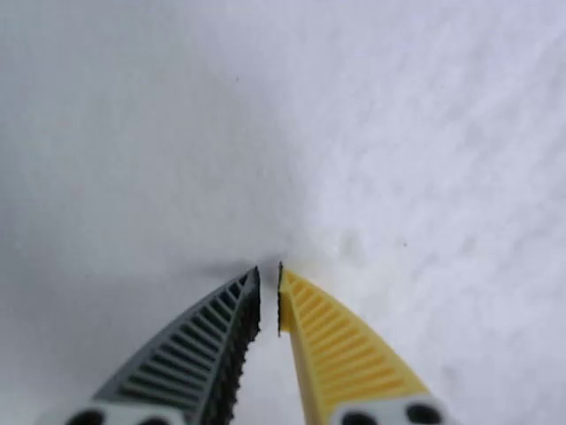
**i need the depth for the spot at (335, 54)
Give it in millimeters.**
Depth: 115 millimeters.

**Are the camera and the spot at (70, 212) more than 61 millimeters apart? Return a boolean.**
True

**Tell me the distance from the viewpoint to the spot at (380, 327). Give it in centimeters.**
Looks like 13.5 centimeters.

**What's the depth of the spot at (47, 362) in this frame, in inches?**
About 5.7 inches from the camera.

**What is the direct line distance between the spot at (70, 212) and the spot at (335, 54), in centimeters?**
approx 9.6 centimeters

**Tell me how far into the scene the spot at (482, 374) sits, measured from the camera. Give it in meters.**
I'd say 0.137 meters.

